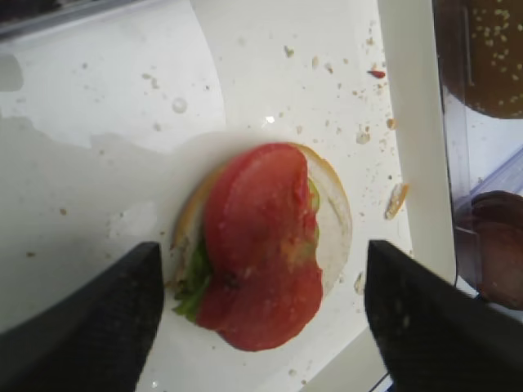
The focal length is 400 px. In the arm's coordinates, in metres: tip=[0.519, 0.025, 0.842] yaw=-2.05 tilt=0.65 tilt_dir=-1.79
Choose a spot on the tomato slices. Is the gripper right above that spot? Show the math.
Tomato slices: pixel (261, 246)
Going straight down, the gripper lands at: (224, 245)
Error right in the picture ≈ 0.016 m
Error up in the picture ≈ -0.004 m
Picture right, in the arm's axes = (cos(yaw), sin(yaw)) = (cos(-2.05), sin(-2.05)) = (-0.461, -0.887)
Picture up, in the arm's axes = (-sin(yaw), cos(yaw)) = (0.887, -0.461)
Move = error right × picture right + error up × picture up = 0.016 × (-0.461, -0.887) + (-0.004) × (0.887, -0.461) = (-0.011, -0.012) m
Target = tip + move = (0.519, 0.025) + (-0.011, -0.012) = (0.508, 0.013) m
Length of the move = √((-0.011)² + (-0.012)²) = 0.016 m
Lined up (within 0.02 m)? 0.016 < 0.02, so yes
